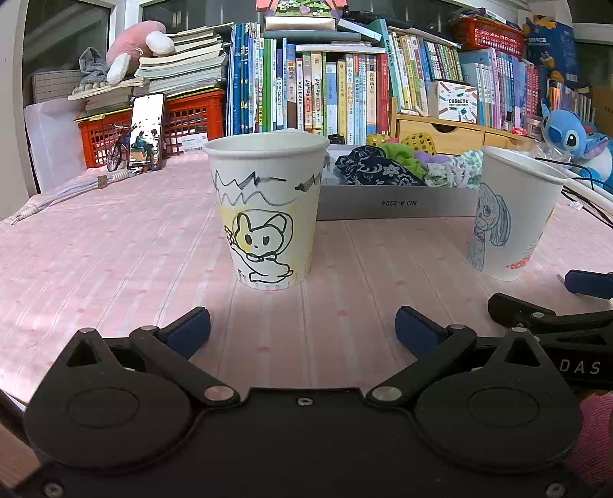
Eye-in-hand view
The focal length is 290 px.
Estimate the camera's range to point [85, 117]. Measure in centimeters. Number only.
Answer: 47.2
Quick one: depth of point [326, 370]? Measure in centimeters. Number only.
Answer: 12.5
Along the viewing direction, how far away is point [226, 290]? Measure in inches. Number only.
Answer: 7.0
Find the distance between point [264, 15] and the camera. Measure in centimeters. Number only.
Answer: 51.4
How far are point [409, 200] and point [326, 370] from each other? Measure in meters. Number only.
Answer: 0.191
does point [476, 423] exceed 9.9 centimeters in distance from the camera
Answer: no
